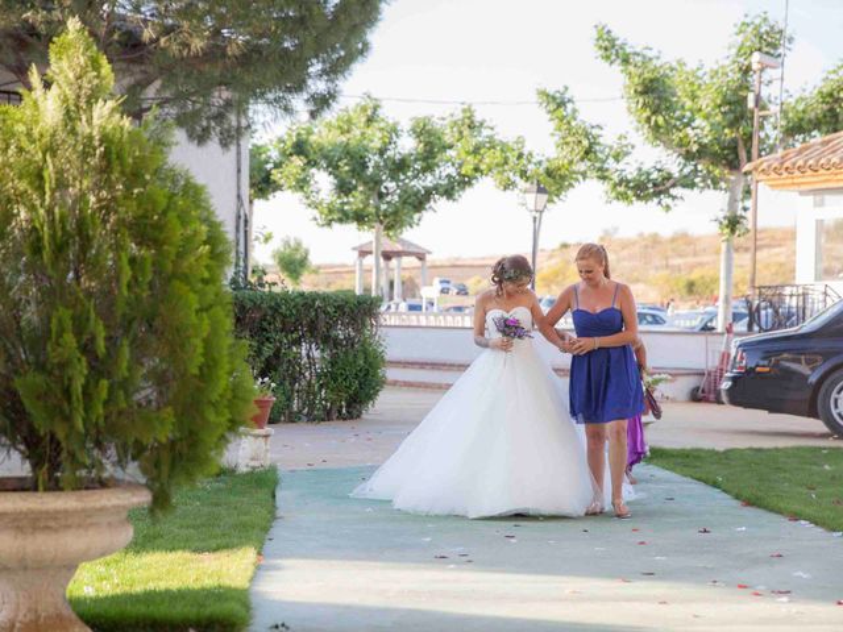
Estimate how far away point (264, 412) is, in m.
11.773
